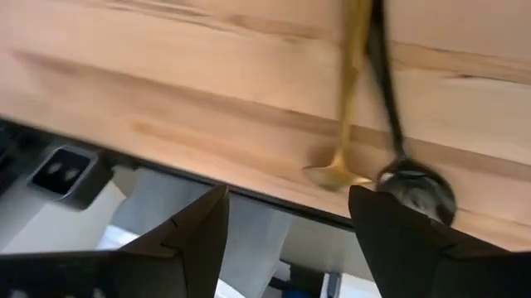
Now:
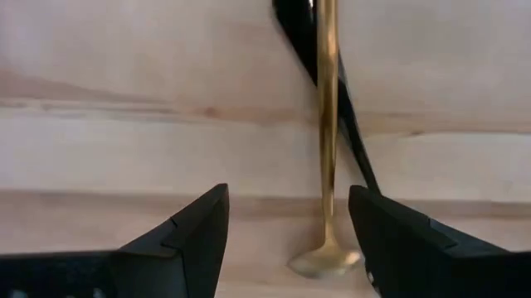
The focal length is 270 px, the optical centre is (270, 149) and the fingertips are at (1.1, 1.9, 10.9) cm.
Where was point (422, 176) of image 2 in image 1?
[457, 124]
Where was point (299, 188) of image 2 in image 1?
[319, 107]
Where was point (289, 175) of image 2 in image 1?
[310, 94]
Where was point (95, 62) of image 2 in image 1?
out of view
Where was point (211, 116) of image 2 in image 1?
[238, 23]
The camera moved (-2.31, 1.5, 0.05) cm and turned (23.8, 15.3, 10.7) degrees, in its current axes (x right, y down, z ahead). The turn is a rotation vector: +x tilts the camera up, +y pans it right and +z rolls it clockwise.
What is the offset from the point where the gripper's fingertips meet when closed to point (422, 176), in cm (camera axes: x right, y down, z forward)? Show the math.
In image 1: (457, 124)
Lens distortion: small
With the camera's turn undone = (457, 124) rotated by (-23.8, -15.3, -10.7) degrees = (371, 210)
Shift in x = 371 − 422 = -51 px
Pixels from centre = 371 − 270 = 101 px
Depth = (focal length × move right − pixels from centre × move ahead) ÷ shift = (270 × (-2.31) − 101 × 0.05) ÷ (-51) = (-623.7 − 5.05) ÷ (-51) = -628.75 ÷ (-51) = 12.3 cm
Right of the camera = (x − centre x) × depth ÷ focal length = (422 − 270) × 12.3 ÷ 270 = 6.9 cm
Down from the camera = (y − centre y) × depth ÷ focal length = (176 − 149) × 12.3 ÷ 270 = 1.2 cm
From the fingertips = (right, down, depth) − fingertips = (6.9, 1.2, 12.3) − (1.1, 1.9, 10.9) = (5.8, -0.7, 1.4) cm
If I closed now, would that point be between the fingertips? no
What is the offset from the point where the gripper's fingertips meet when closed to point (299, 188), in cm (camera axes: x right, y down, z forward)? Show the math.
In image 1: (319, 107)
Lens distortion: small
With the camera's turn undone = (319, 107) rotated by (-23.8, -15.3, -10.7) degrees = (248, 219)
Shift in x = 248 − 299 = -51 px
Pixels from centre = 248 − 270 = -22 px
Depth = (focal length × move right − pixels from centre × move ahead) ÷ shift = (270 × (-2.31) − (-22) × 0.05) ÷ (-51) = (-623.7 − (-1.1)) ÷ (-51) = -622.6 ÷ (-51) = 12.2 cm
Right of the camera = (x − centre x) × depth ÷ focal length = (299 − 270) × 12.2 ÷ 270 = 1.3 cm
Down from the camera = (y − centre y) × depth ÷ focal length = (188 − 149) × 12.2 ÷ 270 = 1.8 cm
From the fingertips = (right, down, depth) − fingertips = (1.3, 1.8, 12.2) − (1.1, 1.9, 10.9) = (0.2, -0.1, 1.3) cm
If I closed now, would that point be between the fingertips? maybe
